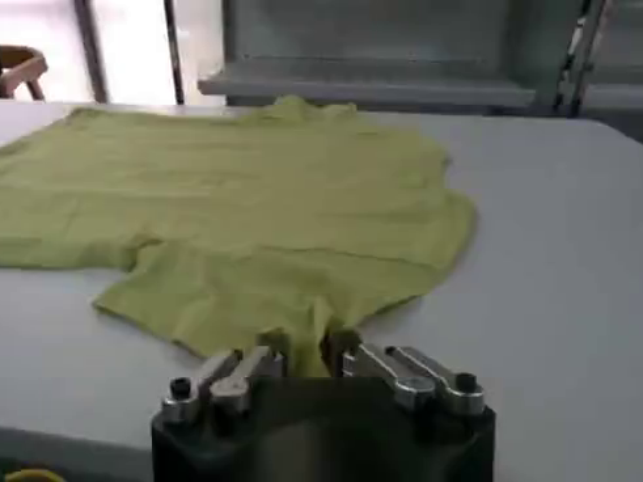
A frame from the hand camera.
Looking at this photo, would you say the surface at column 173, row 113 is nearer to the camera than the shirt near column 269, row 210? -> No
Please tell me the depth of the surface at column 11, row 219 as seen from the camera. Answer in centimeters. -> 33.9 centimeters
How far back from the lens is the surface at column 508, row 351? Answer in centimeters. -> 23.1 centimeters
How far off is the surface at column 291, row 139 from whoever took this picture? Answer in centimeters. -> 54.2 centimeters
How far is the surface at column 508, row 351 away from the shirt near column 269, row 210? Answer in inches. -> 8.4 inches
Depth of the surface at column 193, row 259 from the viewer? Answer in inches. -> 11.3 inches
